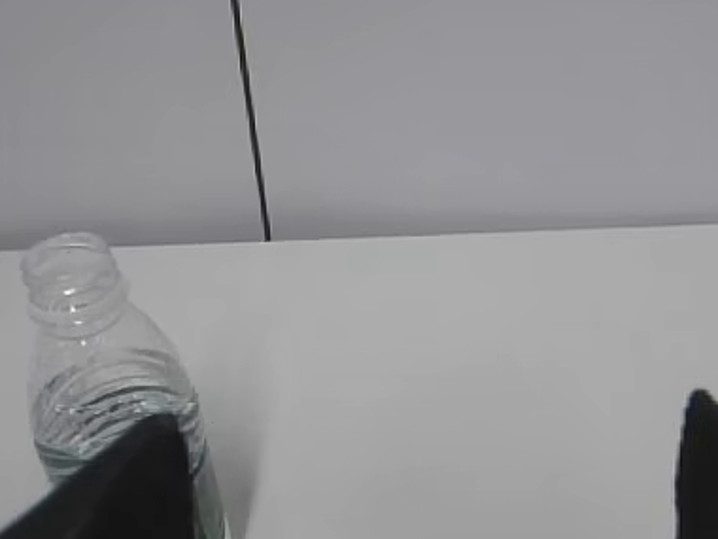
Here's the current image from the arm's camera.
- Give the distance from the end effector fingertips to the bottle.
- 24.7 cm
